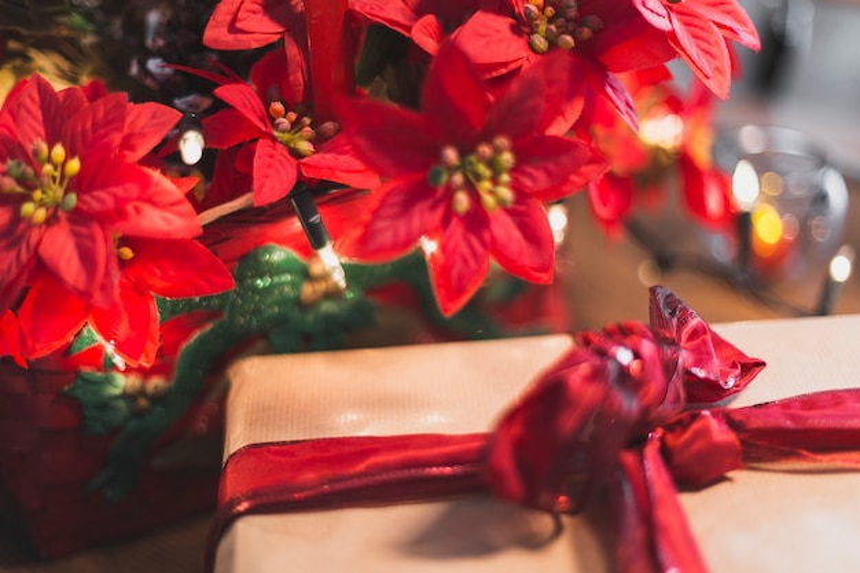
How wide do my fingers need to spread to hold the poinsettia petal located at (x=459, y=259)? 20 mm
Which is physically bigger? the fairy light located at (x=745, y=208) or the glass candle holder the glass candle holder
Edge to edge, how wide is the red poinsettia flower located at (x=466, y=175)? 91 mm
How much does the yellow flower center located at (x=476, y=175) measure along its longest side? 29 mm
I want the one farther from the camera, the fairy light located at (x=745, y=208) or the poinsettia petal located at (x=459, y=259). the fairy light
Please give distance of the glass candle holder located at (x=785, y=205) from the fairy light located at (x=745, y=208). 64 mm
